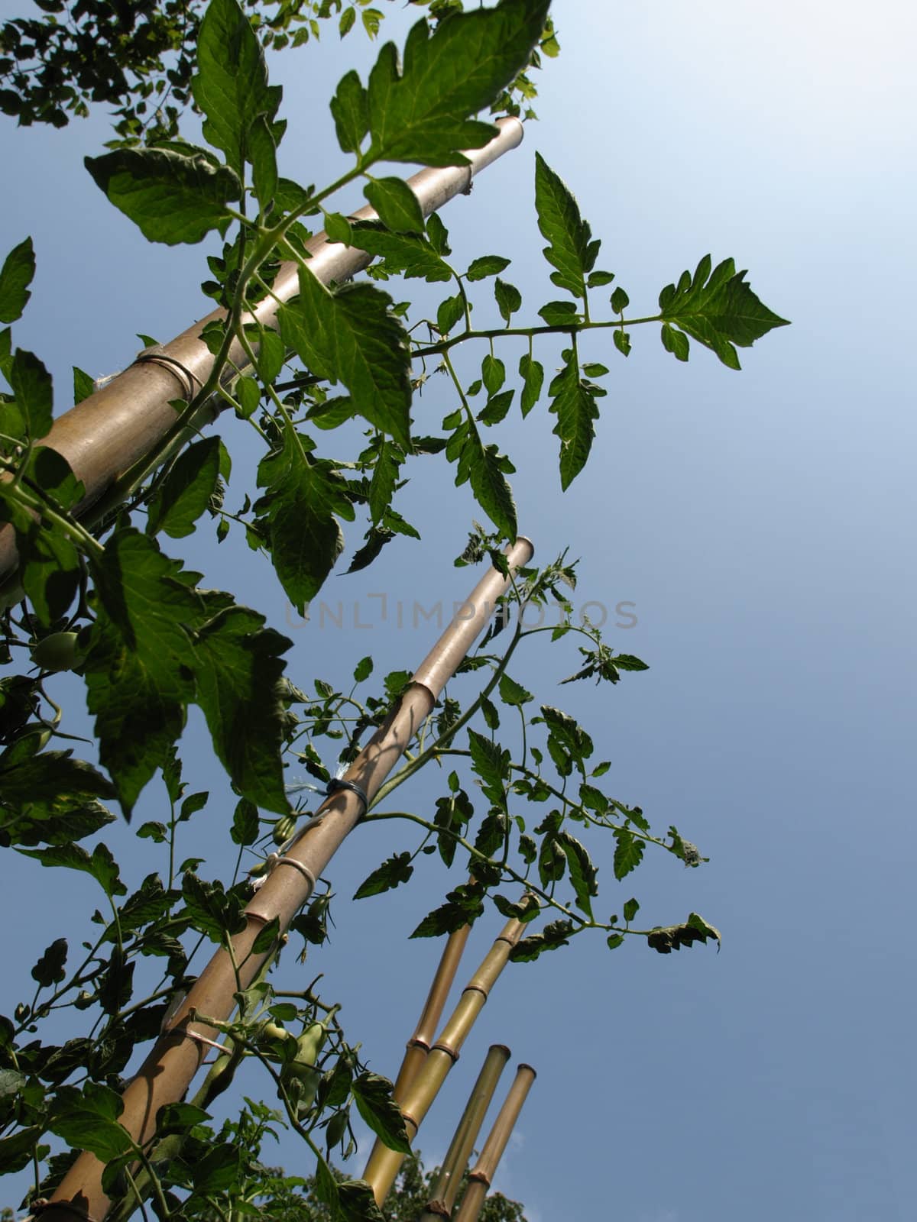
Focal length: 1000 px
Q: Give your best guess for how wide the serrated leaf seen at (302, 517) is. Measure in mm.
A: 35 mm
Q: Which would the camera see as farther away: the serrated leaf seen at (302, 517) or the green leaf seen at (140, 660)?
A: the serrated leaf
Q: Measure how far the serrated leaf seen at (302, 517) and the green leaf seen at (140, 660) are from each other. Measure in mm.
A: 123 mm
